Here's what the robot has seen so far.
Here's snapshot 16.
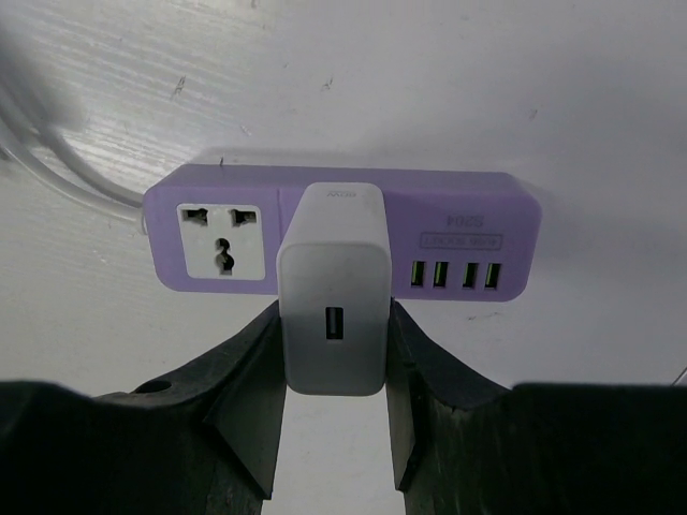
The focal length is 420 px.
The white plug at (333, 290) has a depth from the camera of 0.115 meters.
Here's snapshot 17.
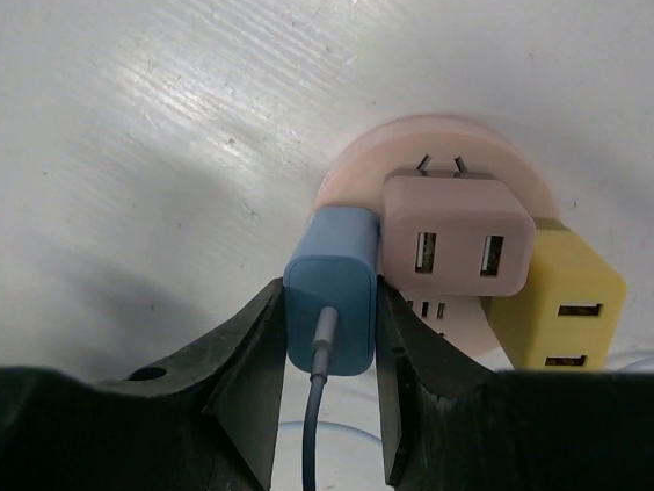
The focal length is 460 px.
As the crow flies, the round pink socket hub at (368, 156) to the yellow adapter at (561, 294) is 0.076 meters.
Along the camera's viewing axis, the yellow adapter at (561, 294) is 0.123 meters out.
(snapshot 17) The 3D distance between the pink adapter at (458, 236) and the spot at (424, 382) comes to 0.062 meters.
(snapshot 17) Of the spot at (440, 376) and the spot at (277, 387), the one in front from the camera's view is the spot at (440, 376).
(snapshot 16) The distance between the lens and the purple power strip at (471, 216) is 0.165 meters.
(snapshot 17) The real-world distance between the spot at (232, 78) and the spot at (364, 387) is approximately 0.162 meters.
